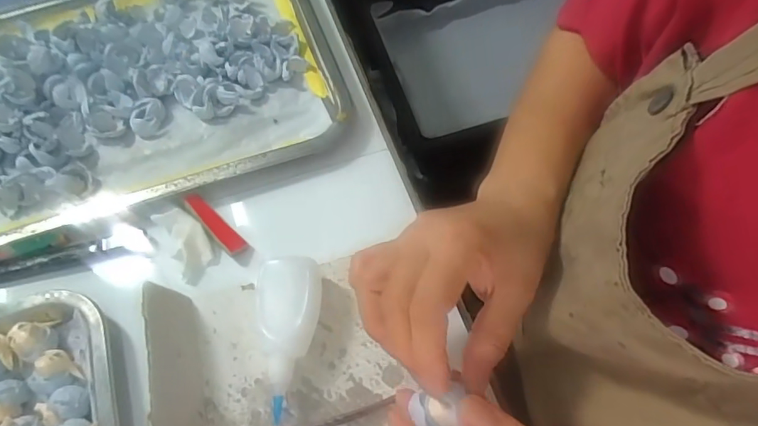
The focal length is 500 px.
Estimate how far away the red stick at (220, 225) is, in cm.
37.1
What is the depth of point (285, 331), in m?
0.309
